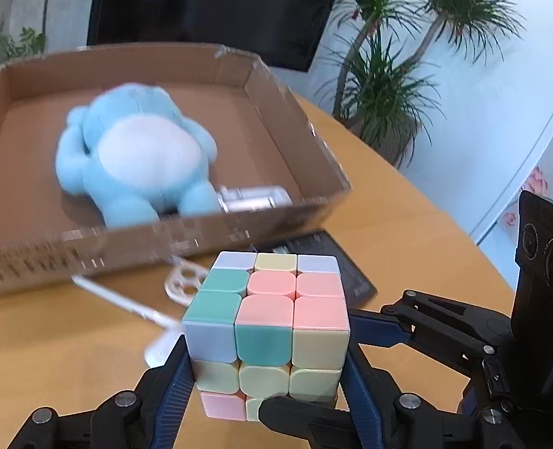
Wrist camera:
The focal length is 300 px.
Seen from the camera, the cardboard box seen at (146, 242) lies at a depth of 23.6 cm.
Seen from the camera, the pastel cube seen at (267, 320) lies at a depth of 9.7 cm.
Seen from the camera, pixel (505, 311) lies at a depth of 46.2 cm.
